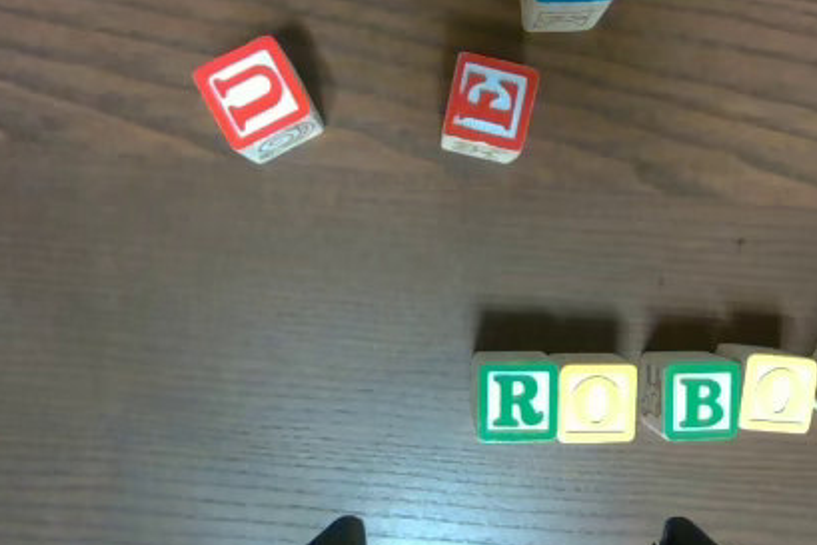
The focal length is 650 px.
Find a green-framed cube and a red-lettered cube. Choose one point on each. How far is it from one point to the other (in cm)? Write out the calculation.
Green-framed cube: pixel (516, 376), depth ≈ 24.0 cm
Red-lettered cube: pixel (250, 84), depth ≈ 21.8 cm
Offset across the image ≈ 13.5 cm
Depth offset = 24.0 - 21.8 = 2.2 cm
Distance = √(offset across the image² + depth offset²) = √(13.5² + 2.2²) = 13.7 cm
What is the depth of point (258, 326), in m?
0.26
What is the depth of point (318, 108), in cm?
25.1
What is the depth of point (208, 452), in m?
0.26
